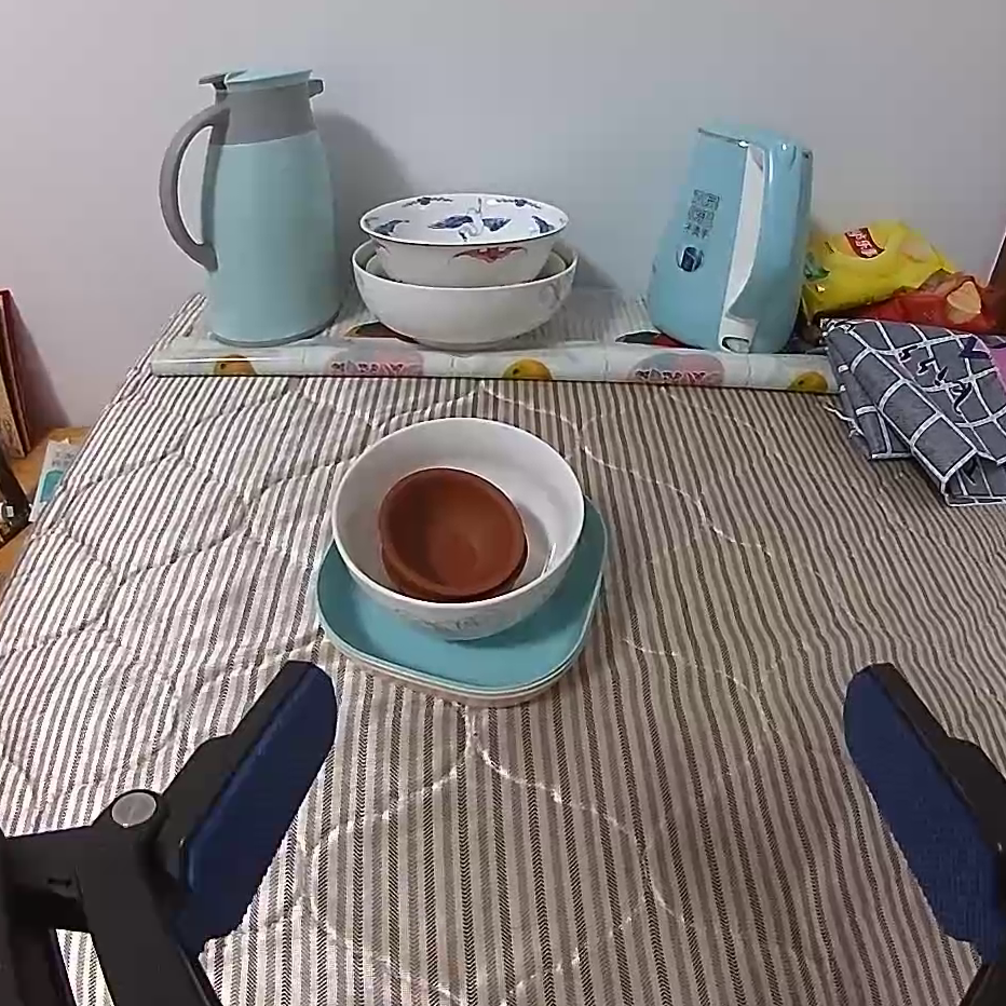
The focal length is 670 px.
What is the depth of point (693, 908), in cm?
24.8
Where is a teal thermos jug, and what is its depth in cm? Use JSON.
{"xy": [268, 212], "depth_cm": 46.3}
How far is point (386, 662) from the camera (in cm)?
29.0
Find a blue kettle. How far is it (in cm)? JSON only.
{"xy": [737, 239], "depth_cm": 52.2}
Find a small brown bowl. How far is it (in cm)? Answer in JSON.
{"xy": [453, 532], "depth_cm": 32.3}
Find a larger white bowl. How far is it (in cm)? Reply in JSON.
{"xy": [462, 309], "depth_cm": 48.4}
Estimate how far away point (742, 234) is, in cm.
51.8
